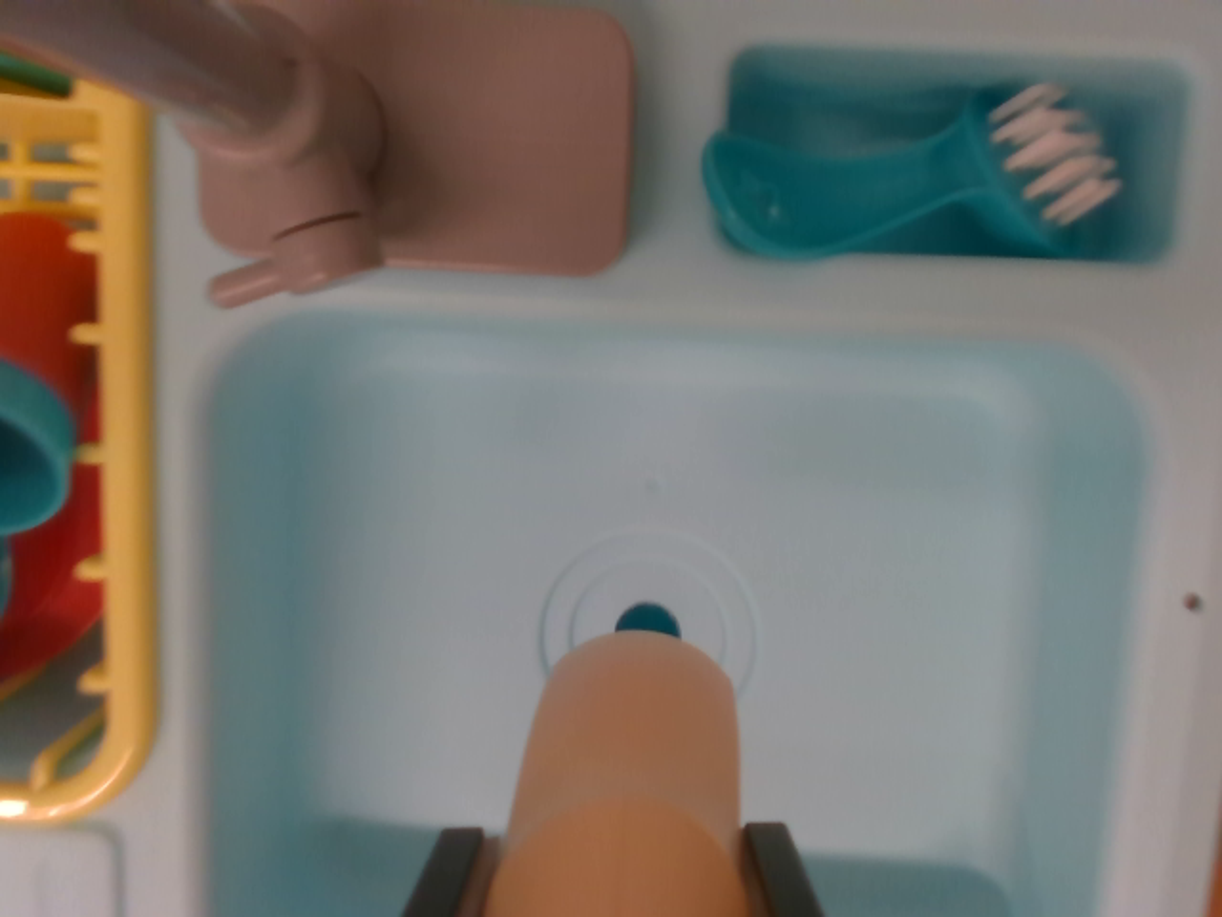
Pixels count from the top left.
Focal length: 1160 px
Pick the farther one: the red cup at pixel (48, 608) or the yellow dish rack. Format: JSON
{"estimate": "red cup"}
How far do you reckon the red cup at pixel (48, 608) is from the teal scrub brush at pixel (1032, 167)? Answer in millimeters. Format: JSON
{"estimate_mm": 257}
